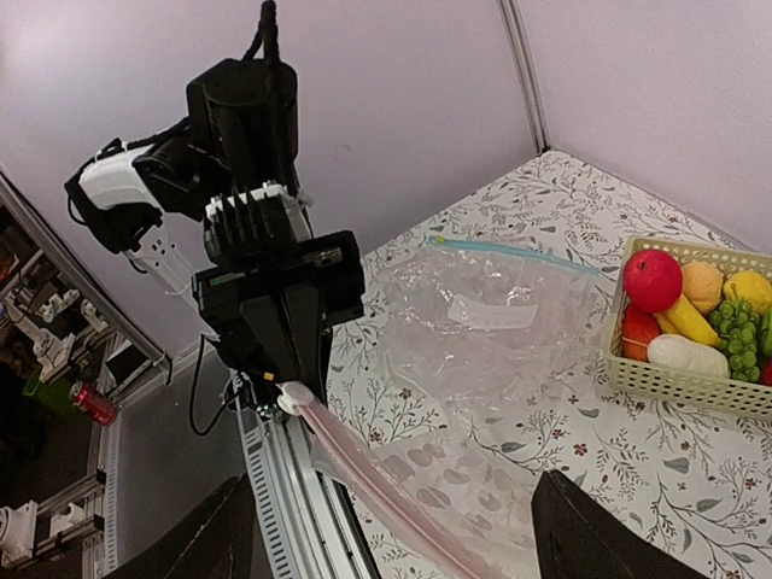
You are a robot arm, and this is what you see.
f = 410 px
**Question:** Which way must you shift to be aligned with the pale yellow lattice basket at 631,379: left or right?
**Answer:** Right

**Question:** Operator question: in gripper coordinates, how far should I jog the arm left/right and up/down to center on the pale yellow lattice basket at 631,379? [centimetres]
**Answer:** 28.3 cm to the right, 18.5 cm down

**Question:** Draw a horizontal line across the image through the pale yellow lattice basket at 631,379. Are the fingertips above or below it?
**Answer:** Below

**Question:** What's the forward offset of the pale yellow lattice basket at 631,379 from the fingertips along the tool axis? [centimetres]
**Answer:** 26.5 cm

